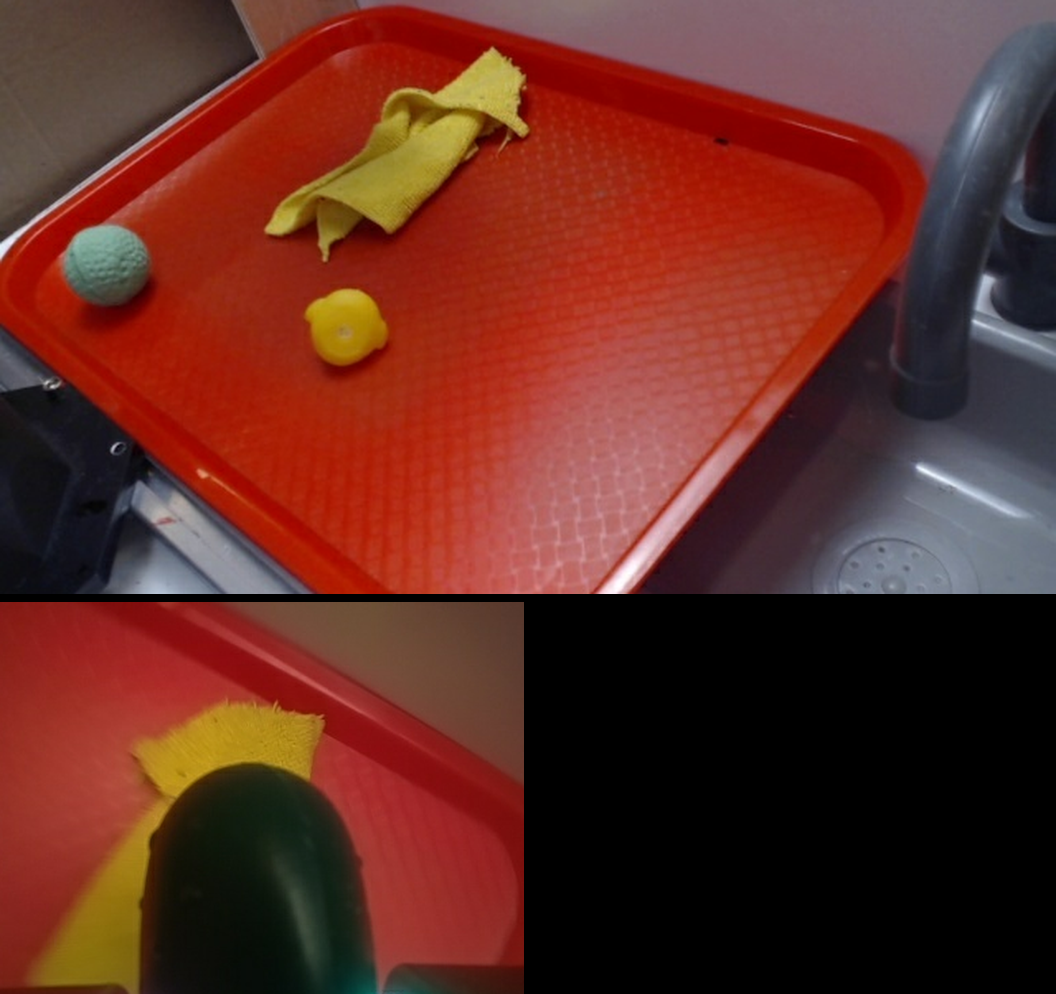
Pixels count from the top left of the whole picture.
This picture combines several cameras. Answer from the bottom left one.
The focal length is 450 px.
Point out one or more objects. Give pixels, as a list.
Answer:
- plastic pickle (256, 947)

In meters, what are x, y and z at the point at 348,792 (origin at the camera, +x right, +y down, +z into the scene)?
(0.037, -0.003, 0.193)

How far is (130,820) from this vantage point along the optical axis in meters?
0.171

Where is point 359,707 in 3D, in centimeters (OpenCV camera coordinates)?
(4.0, -3.7, 18.7)

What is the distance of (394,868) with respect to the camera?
19.5 cm

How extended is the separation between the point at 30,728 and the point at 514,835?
0.700ft

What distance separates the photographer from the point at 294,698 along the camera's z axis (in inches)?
7.31

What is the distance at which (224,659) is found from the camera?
18.1 centimetres

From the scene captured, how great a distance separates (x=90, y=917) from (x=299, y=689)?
0.122m

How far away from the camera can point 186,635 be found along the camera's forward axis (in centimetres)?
17.8

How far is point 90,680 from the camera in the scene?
0.173 m

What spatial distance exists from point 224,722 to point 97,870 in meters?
0.076

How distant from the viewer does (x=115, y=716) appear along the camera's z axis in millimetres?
173

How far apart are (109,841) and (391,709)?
12.7 cm

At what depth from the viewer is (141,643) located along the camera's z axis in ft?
0.585
